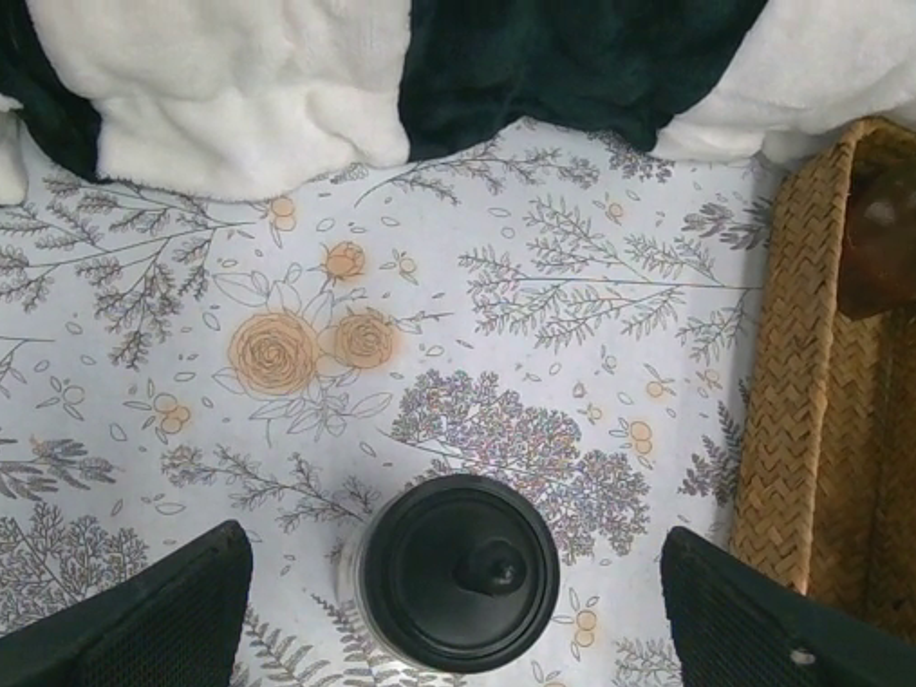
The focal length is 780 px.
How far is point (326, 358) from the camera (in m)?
0.353
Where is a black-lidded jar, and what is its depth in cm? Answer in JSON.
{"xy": [447, 564], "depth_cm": 23.5}
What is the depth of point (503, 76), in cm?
33.6
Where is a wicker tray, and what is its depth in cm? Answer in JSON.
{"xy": [851, 528], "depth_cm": 39.6}
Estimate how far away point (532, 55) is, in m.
0.326
